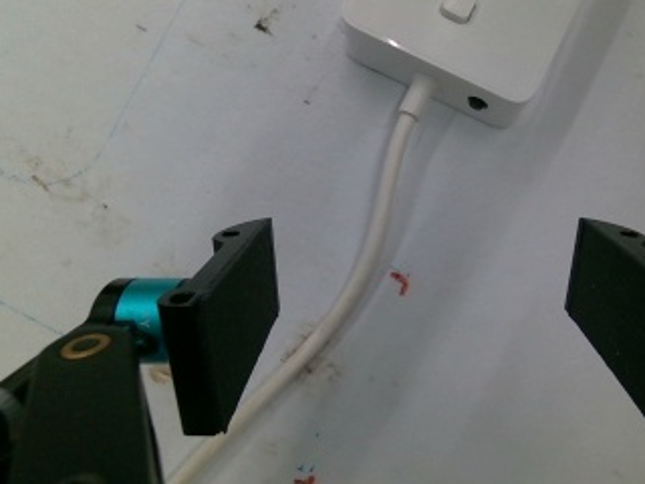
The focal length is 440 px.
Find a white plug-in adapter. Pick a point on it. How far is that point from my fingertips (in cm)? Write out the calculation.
Where the fingertips would meet: pixel (422, 271), depth ≈ 11.4 cm
White plug-in adapter: pixel (480, 45), depth ≈ 17.3 cm
Ahead = object depth - fingertip depth = 17.3 - 11.4 = 5.9 cm
Right of the fingertips ≈ 2.8 cm
Down from the fingertips ≈ -8.5 cm
Straight-line distance = √(ahead² + right² + down²) = √(5.9² + 2.8² + (-8.5)²) = 10.7 cm
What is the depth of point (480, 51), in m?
0.173
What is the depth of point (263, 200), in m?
0.200
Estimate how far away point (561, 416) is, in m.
0.191
